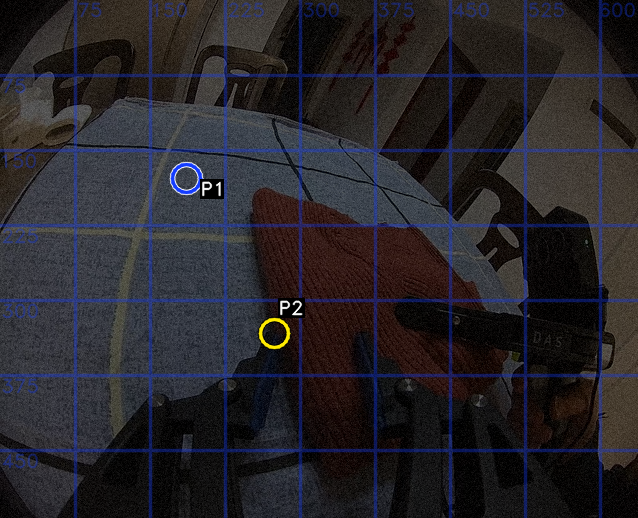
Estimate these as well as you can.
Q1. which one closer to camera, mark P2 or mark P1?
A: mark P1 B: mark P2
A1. B

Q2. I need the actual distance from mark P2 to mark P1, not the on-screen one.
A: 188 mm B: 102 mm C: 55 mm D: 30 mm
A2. A

